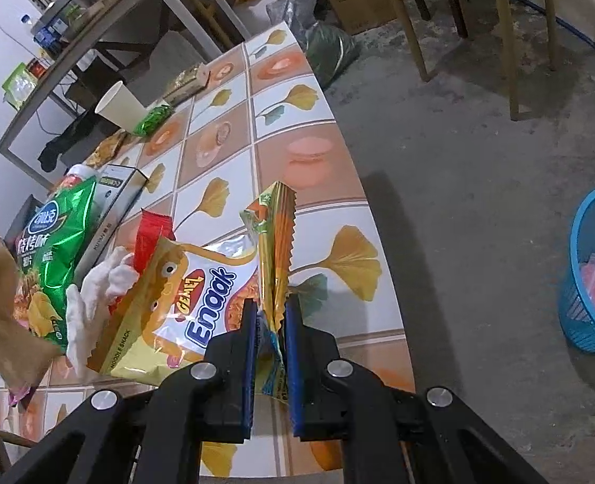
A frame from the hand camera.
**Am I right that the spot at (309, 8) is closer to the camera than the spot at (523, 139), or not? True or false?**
false

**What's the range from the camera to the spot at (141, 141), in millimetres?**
466

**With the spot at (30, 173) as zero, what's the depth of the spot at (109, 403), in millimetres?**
-1079

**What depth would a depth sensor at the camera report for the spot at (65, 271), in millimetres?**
286

